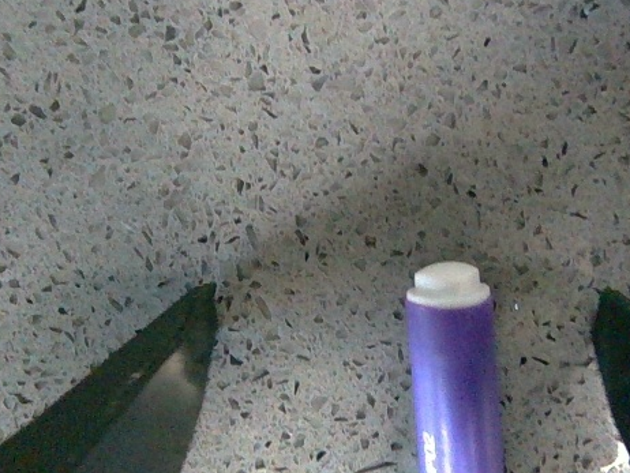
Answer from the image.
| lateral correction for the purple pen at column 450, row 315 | 0.3 inches to the right |
